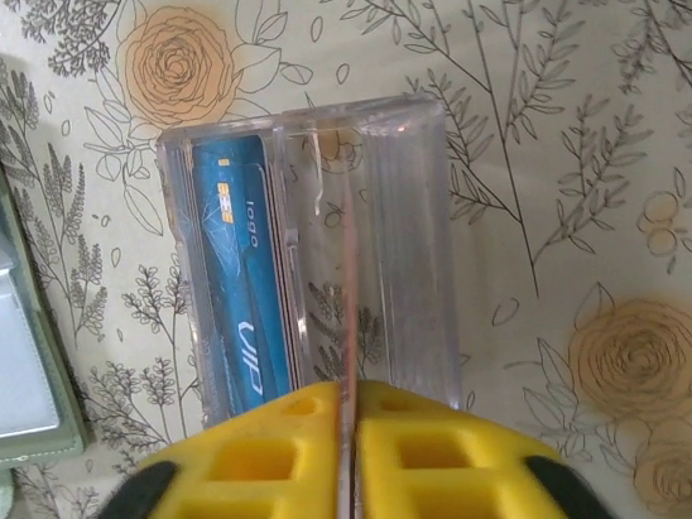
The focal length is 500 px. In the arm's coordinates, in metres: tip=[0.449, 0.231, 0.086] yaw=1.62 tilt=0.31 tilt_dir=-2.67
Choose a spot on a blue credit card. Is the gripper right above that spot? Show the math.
Blue credit card: at (231, 279)
Spot straight below the gripper: (372, 294)
Gap right in the image: about -0.039 m
Gap up in the image: about 0.011 m
Image right, in the arm's axes = (cos(yaw), sin(yaw)) = (cos(1.62), sin(1.62)) = (-0.049, 0.999)
Image up, in the arm's axes = (-sin(yaw), cos(yaw)) = (-0.999, -0.049)
Move = gap right * image right + gap up * image up = -0.039 * (-0.049, 0.999) + 0.011 * (-0.999, -0.049) = (-0.009, -0.040) m
New position = tip + move = (0.449, 0.231) + (-0.009, -0.040) = (0.440, 0.191) m
Distance to move = sqrt((-0.009)^2 + (-0.040)^2) = 0.041 m
Lined up (within 0.02 m)? 0.041 >= 0.02, so no
